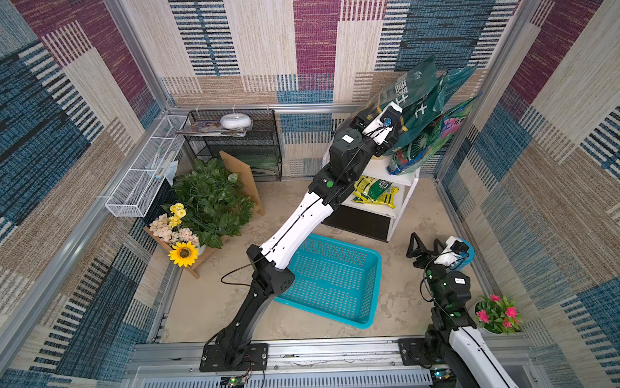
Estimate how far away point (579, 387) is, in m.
0.632
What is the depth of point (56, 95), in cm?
54.7
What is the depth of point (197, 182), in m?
0.868
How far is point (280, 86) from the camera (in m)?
0.899
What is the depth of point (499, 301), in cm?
68.2
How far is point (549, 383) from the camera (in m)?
0.706
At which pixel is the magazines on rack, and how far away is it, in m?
(210, 127), 0.927 m
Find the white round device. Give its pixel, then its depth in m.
(234, 120), 0.878 m
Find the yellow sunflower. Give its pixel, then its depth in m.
(183, 254), 0.717 m
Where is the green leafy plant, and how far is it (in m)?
(206, 193), 0.838 m
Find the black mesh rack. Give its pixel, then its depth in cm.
(260, 148), 112.9 cm
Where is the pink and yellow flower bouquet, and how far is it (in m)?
(166, 226), 0.757 m
